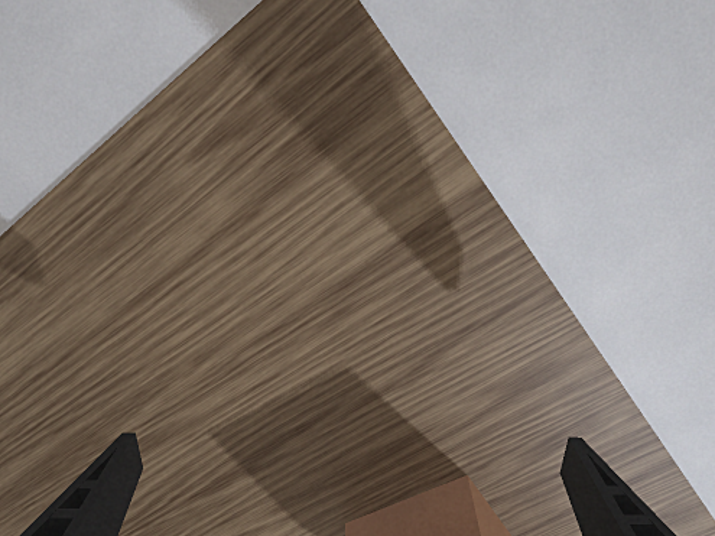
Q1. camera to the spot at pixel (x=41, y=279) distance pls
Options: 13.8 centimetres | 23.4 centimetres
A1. 13.8 centimetres

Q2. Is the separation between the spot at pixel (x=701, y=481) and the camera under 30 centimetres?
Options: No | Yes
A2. Yes

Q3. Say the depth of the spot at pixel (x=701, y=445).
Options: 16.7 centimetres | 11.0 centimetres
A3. 16.7 centimetres

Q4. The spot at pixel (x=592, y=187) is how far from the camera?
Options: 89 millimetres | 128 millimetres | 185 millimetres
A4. 128 millimetres

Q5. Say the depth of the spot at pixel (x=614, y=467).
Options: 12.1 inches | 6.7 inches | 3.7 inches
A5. 6.7 inches

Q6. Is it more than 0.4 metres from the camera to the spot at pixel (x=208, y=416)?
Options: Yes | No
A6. No

